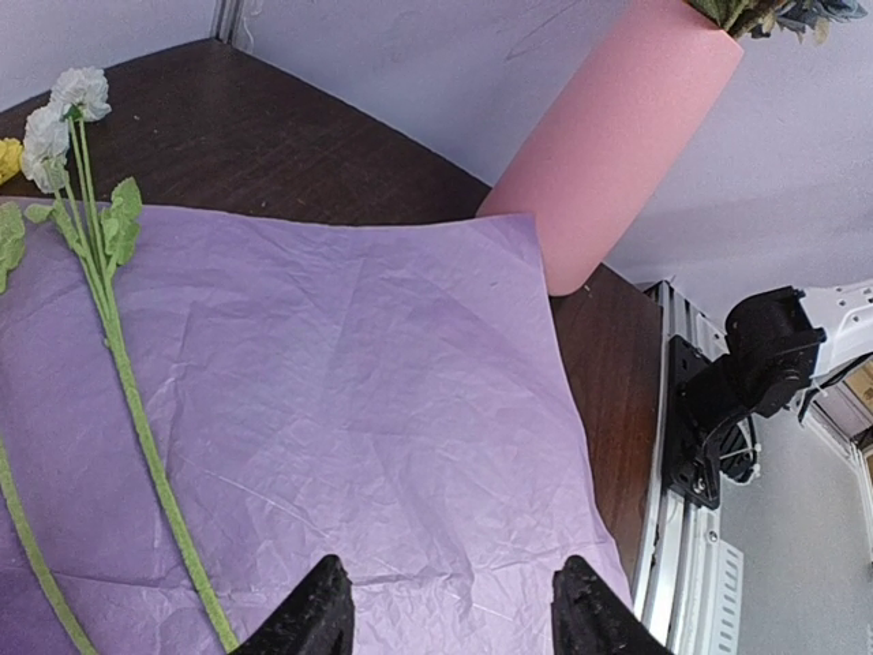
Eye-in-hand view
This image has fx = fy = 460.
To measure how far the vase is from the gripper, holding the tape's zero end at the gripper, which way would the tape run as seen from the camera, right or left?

Right

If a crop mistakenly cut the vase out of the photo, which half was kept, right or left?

Left

